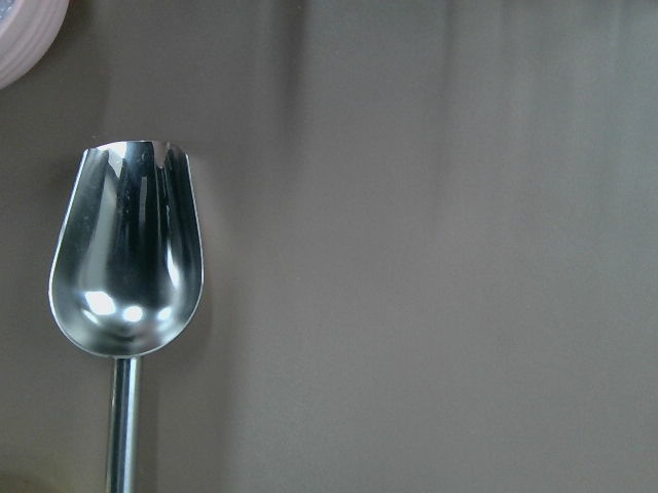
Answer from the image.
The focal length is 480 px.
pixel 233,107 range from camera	34.4 cm
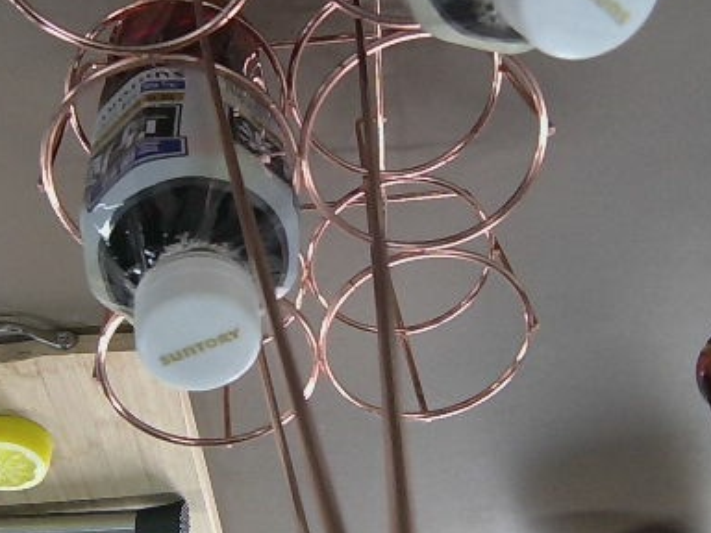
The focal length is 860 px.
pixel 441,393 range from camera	59.6 cm
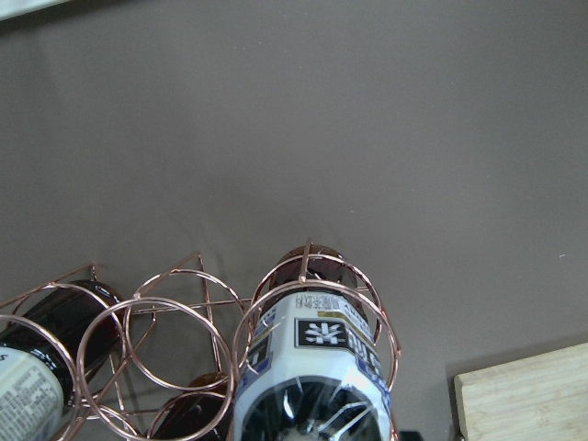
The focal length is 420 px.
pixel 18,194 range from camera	32.3 cm
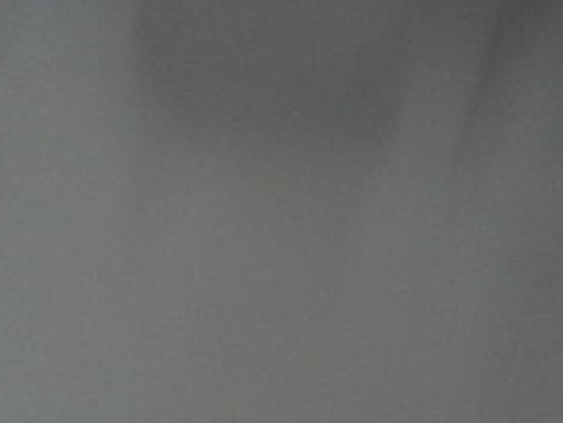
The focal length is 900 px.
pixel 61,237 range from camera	36.4 cm
